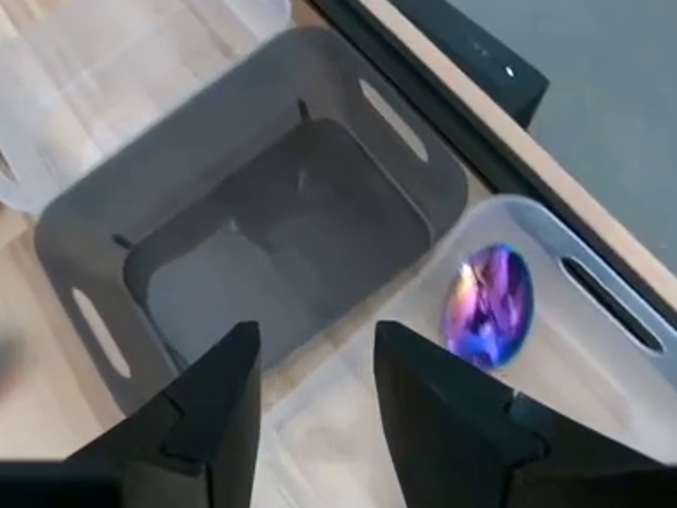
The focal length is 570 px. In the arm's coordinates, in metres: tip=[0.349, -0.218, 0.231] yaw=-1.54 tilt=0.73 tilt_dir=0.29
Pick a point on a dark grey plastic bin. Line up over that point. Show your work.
Dark grey plastic bin: at (269, 204)
Spot straight below the gripper: (382, 409)
Error right in the picture ≈ -0.062 m
Error up in the picture ≈ 0.125 m
Picture right, in the arm's axes = (cos(yaw), sin(yaw)) = (cos(-1.54), sin(-1.54)) = (0.031, -1.000)
Picture up, in the arm's axes = (-sin(yaw), cos(yaw)) = (1.000, 0.031)
Move = error right × picture right + error up × picture up = -0.062 × (0.031, -1.000) + 0.125 × (1.000, 0.031) = (0.123, 0.066) m
New position = tip + move = (0.349, -0.218) + (0.123, 0.066) = (0.472, -0.152) m
Length of the move = √(0.123² + 0.066²) = 0.140 m
Lined up before moving (within 0.02 m)? 0.140 ≥ 0.02, so no
